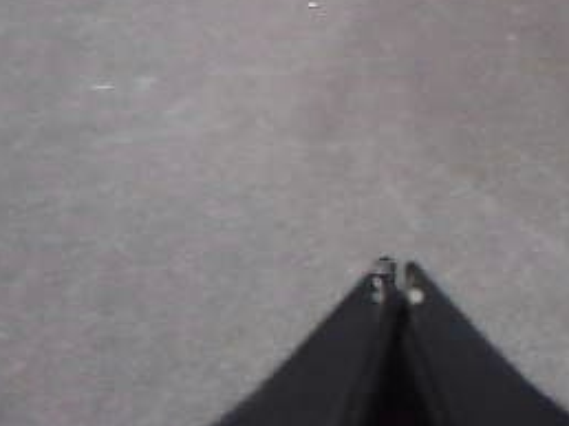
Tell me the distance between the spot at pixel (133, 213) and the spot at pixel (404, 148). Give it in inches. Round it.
approx. 4 inches
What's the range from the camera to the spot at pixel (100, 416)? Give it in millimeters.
approx. 281 millimeters
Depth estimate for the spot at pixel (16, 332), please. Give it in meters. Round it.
approx. 0.31 meters
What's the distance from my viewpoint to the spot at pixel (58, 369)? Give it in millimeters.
approx. 296 millimeters
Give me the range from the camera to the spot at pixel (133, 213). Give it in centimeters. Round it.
approx. 35 centimeters
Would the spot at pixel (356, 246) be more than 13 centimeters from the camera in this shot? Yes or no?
yes
